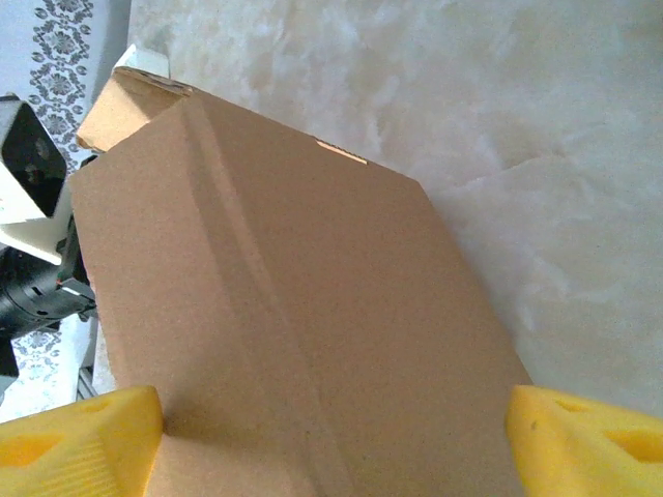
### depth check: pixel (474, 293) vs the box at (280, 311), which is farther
pixel (474, 293)

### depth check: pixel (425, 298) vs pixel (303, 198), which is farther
pixel (425, 298)

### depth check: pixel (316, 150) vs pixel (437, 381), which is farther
pixel (316, 150)

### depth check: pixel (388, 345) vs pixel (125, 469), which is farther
pixel (388, 345)

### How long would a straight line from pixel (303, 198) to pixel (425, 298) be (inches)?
2.6

